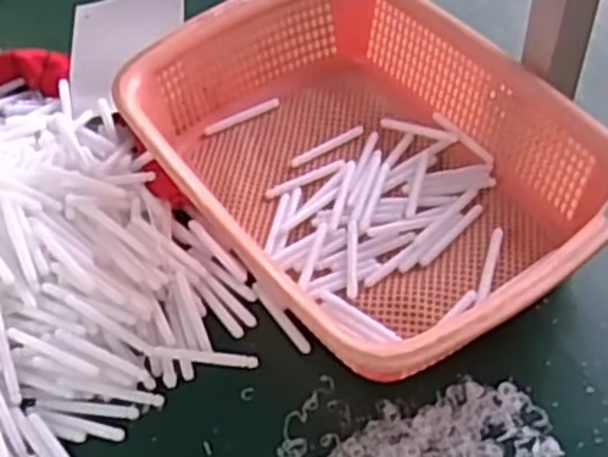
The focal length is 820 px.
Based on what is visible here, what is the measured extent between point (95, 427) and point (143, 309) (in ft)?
0.232

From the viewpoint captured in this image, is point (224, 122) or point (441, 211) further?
point (224, 122)

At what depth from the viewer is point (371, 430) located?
1.447 ft

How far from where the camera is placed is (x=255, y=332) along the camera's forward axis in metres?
0.488

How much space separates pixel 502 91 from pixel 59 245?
29.2 centimetres

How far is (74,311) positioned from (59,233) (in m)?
0.055

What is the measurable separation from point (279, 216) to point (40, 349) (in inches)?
6.61

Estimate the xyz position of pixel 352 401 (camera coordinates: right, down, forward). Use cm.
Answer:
(2.7, 9.7, 45.6)

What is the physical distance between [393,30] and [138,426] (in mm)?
322

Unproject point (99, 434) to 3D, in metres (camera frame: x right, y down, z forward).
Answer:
(-0.111, 0.113, 0.454)

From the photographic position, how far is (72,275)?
0.486m

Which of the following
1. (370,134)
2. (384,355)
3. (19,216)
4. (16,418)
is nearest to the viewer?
(384,355)

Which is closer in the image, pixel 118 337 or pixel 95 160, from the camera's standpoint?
pixel 118 337

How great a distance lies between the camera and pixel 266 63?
1.962 ft

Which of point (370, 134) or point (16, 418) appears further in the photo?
point (370, 134)

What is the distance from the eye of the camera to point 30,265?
488 millimetres

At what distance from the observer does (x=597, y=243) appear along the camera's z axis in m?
0.422

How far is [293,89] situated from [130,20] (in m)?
0.135

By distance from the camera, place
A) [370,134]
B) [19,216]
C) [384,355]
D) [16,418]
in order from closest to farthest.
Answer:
[384,355] → [16,418] → [19,216] → [370,134]

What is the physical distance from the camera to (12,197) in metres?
0.512

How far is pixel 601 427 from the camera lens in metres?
0.435

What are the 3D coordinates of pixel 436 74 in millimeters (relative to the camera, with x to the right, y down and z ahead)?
(93, -108, 569)

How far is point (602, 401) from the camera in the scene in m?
0.444
